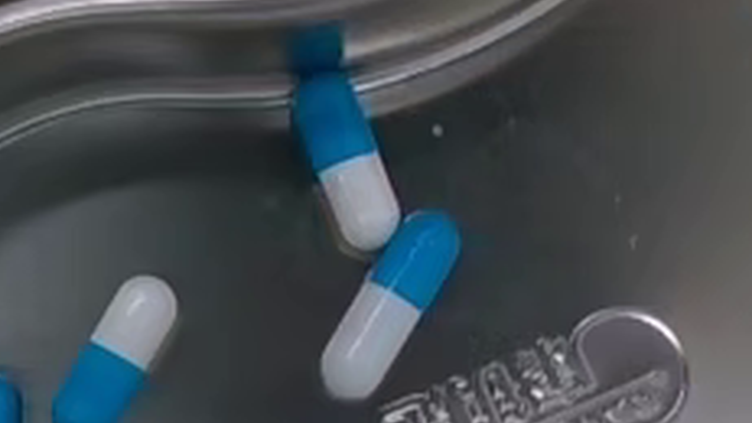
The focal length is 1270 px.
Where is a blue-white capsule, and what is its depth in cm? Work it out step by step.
Location: (408, 278)
Endpoints: (332, 395), (445, 217)
Size in the image = √((445 - 332)² + (395 - 217)²) = 211 px
Real size ≈ 2.4 cm
Distance from the camera = focal length × real size / size in the image = 1270 × 2.4 / 211 = 14.4 cm
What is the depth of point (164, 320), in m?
0.14
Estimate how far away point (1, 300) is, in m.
0.14
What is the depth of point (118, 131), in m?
0.14
